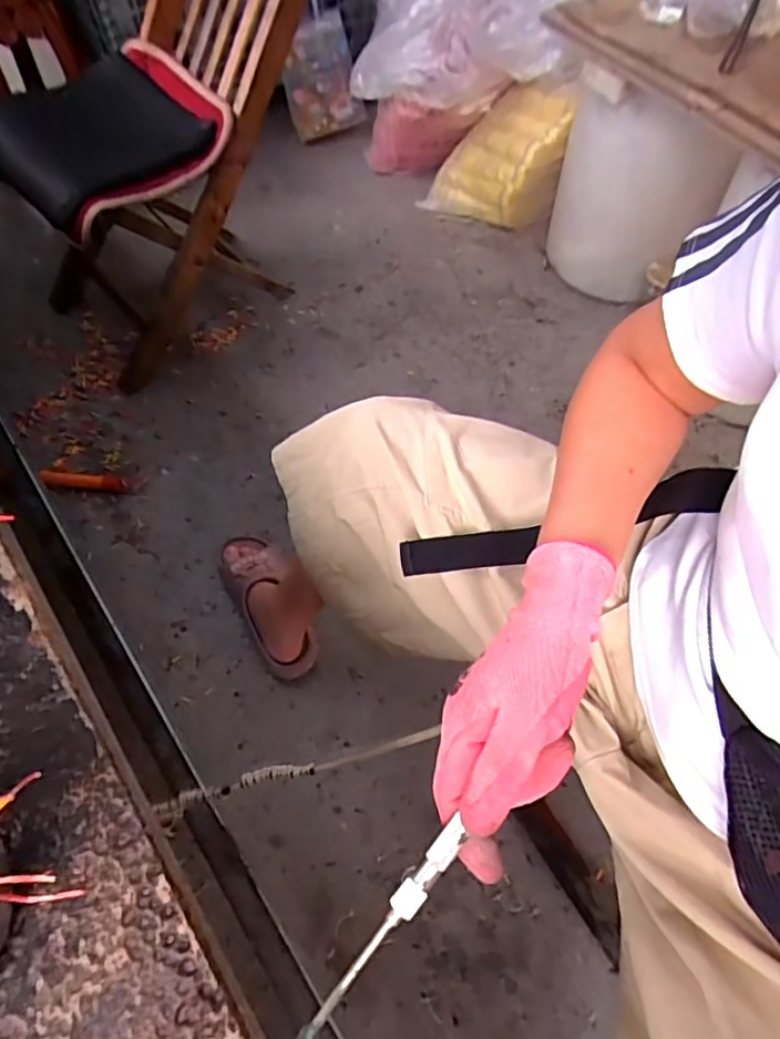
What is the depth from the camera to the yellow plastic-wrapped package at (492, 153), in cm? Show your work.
Edges: (531, 84), (495, 226)
Real size parallel to the image plane: about 32.7 cm
Apparent size = sqrt((531 - 495)^2 + (226 - 84)^2) = 146 px
Focal length: about 630 px
Distance from the camera = focal length * real size / apparent size = 630 * 32.7 / 146 = 141.1 cm
